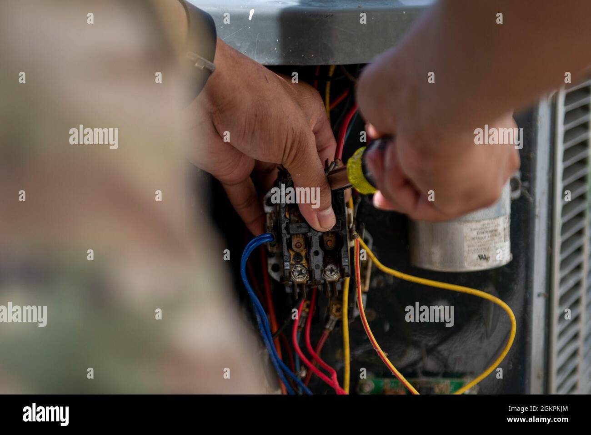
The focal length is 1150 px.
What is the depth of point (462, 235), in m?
0.75
